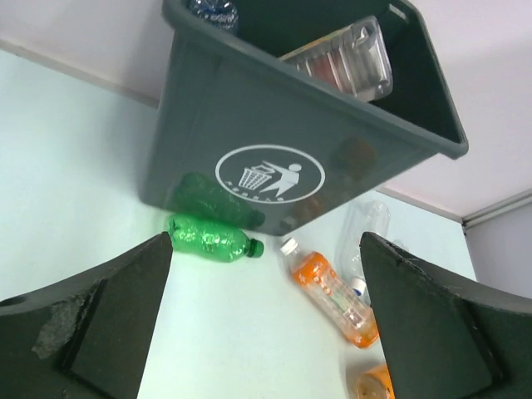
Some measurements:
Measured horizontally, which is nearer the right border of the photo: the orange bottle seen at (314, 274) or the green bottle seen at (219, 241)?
the orange bottle
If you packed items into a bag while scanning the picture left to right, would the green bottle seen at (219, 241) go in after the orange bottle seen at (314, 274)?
no
